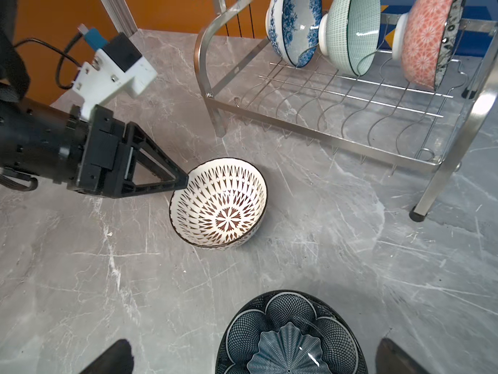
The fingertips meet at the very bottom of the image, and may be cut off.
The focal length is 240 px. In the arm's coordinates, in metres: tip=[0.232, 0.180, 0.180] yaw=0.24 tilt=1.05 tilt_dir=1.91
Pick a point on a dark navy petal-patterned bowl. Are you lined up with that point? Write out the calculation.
Dark navy petal-patterned bowl: pixel (291, 366)
Spot straight below the gripper: (284, 371)
Offset right in the image: about 0.007 m
Offset up in the image: about 0.003 m
Image right, in the arm's axes = (cos(yaw), sin(yaw)) = (cos(0.24), sin(0.24)) = (0.971, 0.238)
Image up, in the arm's axes = (-sin(yaw), cos(yaw)) = (-0.238, 0.971)
Move = offset right * image right + offset up * image up = 0.007 * (0.971, 0.238) + 0.003 * (-0.238, 0.971) = (0.006, 0.005) m
Goal = tip + move = (0.232, 0.180) + (0.006, 0.005) = (0.238, 0.185) m
Length of the move = sqrt(0.006^2 + 0.005^2) = 0.008 m
Lined up (within 0.02 m)? 0.008 < 0.02, so yes
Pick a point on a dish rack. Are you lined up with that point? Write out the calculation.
Dish rack: pixel (476, 113)
Spot straight below the gripper: (284, 371)
Offset right in the image: about 0.167 m
Offset up in the image: about 0.156 m
Image right, in the arm's axes = (cos(yaw), sin(yaw)) = (cos(0.24), sin(0.24)) = (0.971, 0.238)
Image up, in the arm's axes = (-sin(yaw), cos(yaw)) = (-0.238, 0.971)
Move = offset right * image right + offset up * image up = 0.167 * (0.971, 0.238) + 0.156 * (-0.238, 0.971) = (0.125, 0.191) m
Goal = tip + move = (0.232, 0.180) + (0.125, 0.191) = (0.357, 0.371) m
Length of the move = sqrt(0.125^2 + 0.191^2) = 0.228 m
Lined up (within 0.02 m)? 0.228 >= 0.02, so no
